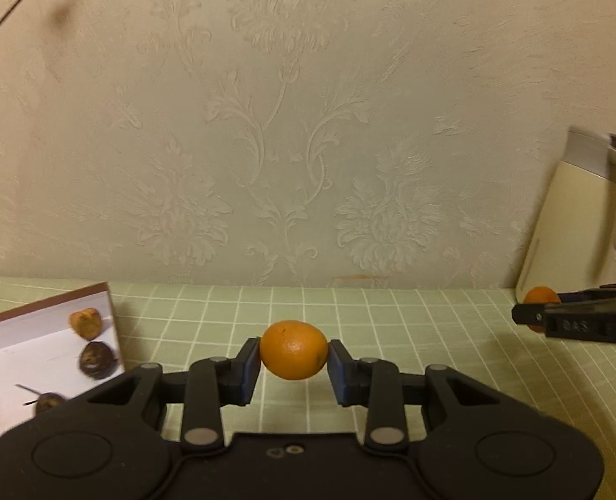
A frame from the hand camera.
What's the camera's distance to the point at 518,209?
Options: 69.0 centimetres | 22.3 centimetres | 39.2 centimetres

39.2 centimetres

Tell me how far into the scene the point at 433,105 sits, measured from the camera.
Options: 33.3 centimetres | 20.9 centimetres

33.3 centimetres

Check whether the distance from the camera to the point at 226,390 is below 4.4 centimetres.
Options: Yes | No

No

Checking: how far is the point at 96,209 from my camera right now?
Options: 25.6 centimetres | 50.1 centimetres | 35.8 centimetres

35.8 centimetres

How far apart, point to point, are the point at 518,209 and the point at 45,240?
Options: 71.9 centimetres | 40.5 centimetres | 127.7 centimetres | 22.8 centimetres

71.9 centimetres

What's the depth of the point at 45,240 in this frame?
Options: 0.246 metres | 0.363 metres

0.363 metres

